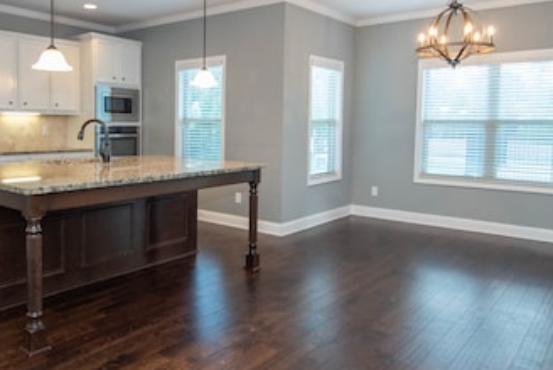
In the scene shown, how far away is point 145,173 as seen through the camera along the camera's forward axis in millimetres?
3281

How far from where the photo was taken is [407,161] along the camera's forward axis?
6450 mm

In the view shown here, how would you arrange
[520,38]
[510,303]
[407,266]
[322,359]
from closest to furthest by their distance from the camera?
[322,359], [510,303], [407,266], [520,38]

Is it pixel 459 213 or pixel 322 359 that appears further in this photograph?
pixel 459 213

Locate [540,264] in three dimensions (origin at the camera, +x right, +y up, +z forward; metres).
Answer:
(2.36, -0.69, 4.84)

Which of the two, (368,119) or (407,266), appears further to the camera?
(368,119)

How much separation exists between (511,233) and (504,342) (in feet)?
9.98

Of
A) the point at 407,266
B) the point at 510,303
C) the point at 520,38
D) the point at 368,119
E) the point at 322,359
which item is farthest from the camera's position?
the point at 368,119

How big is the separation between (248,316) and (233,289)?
510 millimetres

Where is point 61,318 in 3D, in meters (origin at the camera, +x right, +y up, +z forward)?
(-1.40, -0.86, 3.11)

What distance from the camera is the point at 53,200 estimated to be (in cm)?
264

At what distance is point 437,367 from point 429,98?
4.15m

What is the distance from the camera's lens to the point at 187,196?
4503 millimetres

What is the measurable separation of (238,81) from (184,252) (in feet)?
7.19

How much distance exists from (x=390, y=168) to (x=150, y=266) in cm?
359

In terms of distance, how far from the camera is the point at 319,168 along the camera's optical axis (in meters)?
6.22

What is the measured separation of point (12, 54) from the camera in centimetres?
531

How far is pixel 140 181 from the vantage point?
10.1 feet

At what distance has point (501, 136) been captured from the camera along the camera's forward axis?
5.88 m

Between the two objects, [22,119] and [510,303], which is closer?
[510,303]

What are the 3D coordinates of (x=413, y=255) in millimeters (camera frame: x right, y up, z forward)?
(1278, -652, 4934)

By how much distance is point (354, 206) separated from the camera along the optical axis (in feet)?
22.6

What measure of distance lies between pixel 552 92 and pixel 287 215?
313cm
